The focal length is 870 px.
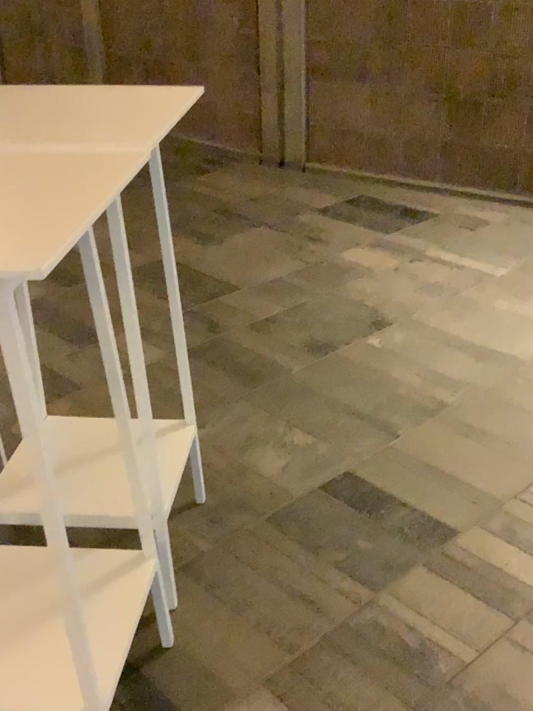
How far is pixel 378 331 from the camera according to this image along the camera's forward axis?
12.0ft

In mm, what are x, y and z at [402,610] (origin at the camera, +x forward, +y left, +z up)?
(2190, -347, -651)

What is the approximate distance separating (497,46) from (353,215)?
118cm

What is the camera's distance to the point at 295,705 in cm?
193

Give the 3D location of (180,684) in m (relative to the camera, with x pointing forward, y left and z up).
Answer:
(1.99, 0.20, -0.76)

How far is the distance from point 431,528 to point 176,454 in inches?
30.2

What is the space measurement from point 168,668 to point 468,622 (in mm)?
750

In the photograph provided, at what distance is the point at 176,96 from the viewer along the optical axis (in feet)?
6.91

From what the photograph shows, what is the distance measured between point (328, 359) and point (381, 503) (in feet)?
3.12

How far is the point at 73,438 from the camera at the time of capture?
242cm

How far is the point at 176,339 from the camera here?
2.37 meters

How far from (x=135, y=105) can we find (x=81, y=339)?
67.4 inches

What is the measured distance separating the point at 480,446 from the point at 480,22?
293 centimetres

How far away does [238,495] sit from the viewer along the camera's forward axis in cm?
265

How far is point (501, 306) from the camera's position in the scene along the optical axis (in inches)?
152

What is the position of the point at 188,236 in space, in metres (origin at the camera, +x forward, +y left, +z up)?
(4.77, 0.42, 0.64)

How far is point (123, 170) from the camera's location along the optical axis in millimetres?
1526

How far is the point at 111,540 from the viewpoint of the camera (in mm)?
2056
